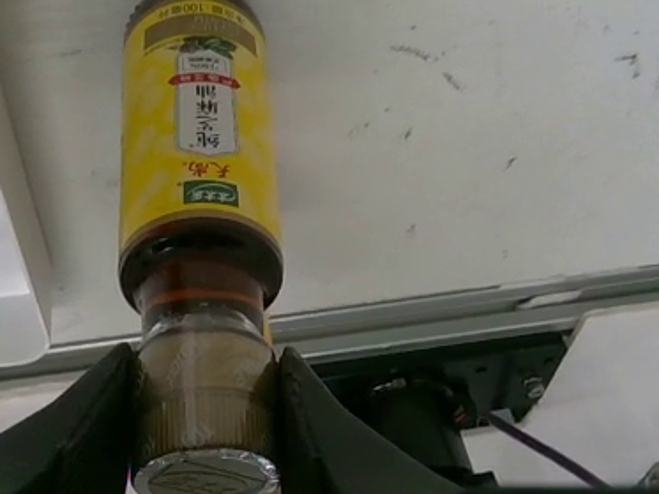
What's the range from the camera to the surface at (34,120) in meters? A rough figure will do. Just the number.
0.23
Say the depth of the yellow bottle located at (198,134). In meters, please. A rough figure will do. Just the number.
0.16
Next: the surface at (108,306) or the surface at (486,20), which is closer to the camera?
surface at (486,20)
